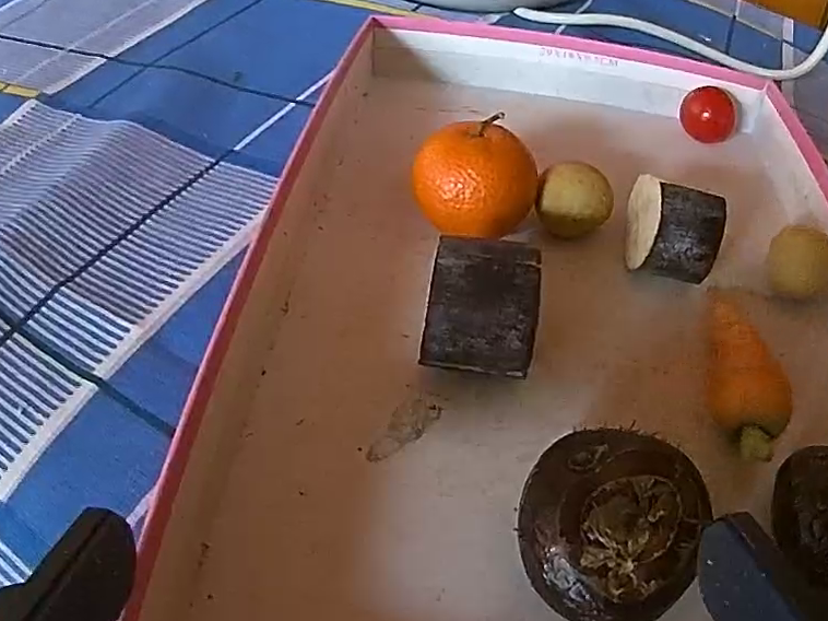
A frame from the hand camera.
1. If you number the objects in this photo along a horizontal line so that the small yellowish fruit seen at 577,202 gets a larger number than the red cherry tomato seen at 710,114, do you start counting from the left or right?
right
2. Suppose the small yellowish fruit seen at 577,202 got nudged directly toward the red cherry tomato seen at 710,114. Would it move to the left or right in the image?
right
